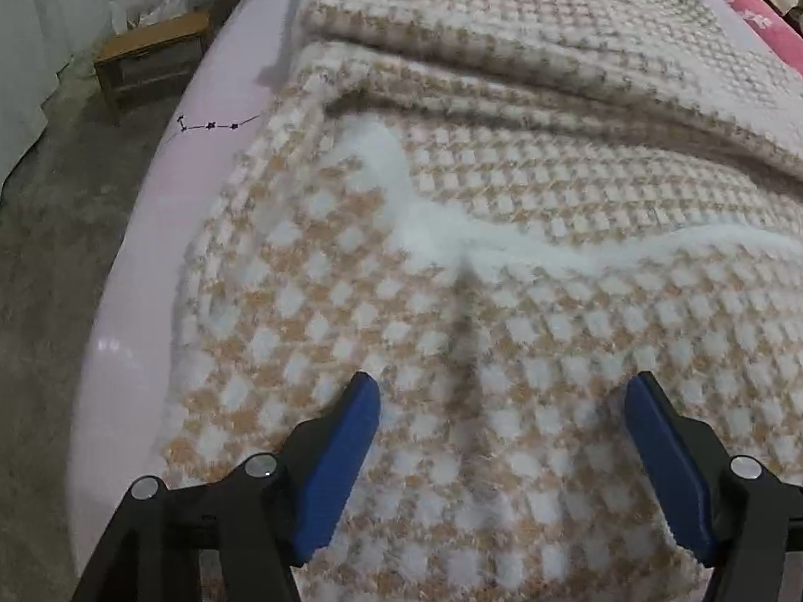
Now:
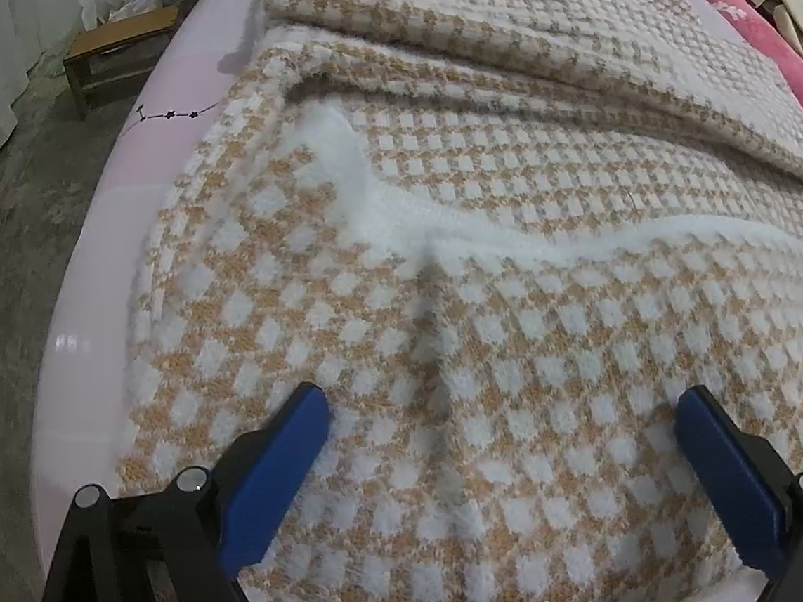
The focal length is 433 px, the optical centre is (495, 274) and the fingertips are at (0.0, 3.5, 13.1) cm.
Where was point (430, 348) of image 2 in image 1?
[466, 348]
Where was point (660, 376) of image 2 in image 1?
[677, 378]
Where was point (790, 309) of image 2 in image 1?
[802, 320]
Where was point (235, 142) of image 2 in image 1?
[277, 156]
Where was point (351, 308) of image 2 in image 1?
[394, 311]
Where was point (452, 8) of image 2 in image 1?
[484, 25]
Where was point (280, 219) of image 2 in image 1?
[332, 220]
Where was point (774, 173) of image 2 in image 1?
[798, 185]
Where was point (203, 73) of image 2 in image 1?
[241, 85]
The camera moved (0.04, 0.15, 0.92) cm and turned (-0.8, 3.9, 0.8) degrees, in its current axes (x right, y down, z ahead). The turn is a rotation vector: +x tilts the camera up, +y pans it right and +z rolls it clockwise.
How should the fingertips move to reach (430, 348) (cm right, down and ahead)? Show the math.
Same point in image 1: (466, 348)
Lens distortion: small
With the camera's turn undone = (466, 348) rotated by (0.8, -3.9, -0.8) degrees = (437, 343)
Disparity in x = 437 − 430 = 7 px, too small to triangulate
Estimated depth ≈ 11.1 cm
Right of the camera = (x − centre x) × depth ÷ focal length = (430 − 495) × 11.1 ÷ 433 = -1.7 cm
Down from the camera = (y − centre y) × depth ÷ focal length = (348 − 274) × 11.1 ÷ 433 = 1.9 cm
From the fingertips = (right, down, depth) − fingertips = (-1.7, 1.9, 11.1) − (0.0, 3.5, 13.1) = (-1.7, -1.6, -2.0) cm
Between the fingers? no
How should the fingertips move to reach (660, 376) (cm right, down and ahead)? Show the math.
Same point in image 1: (677, 378)
Lens distortion: too large to triangulate
Estimated depth ≈ 11.1 cm
Right of the camera ≈ 4.6 cm
Down from the camera ≈ 2.8 cm
From the fingertips = (right, down, depth) − fingertips = (4.6, 2.8, 11.1) − (0.0, 3.5, 13.1) = (4.6, -0.7, -2.0) cm
Between the fingers? maybe
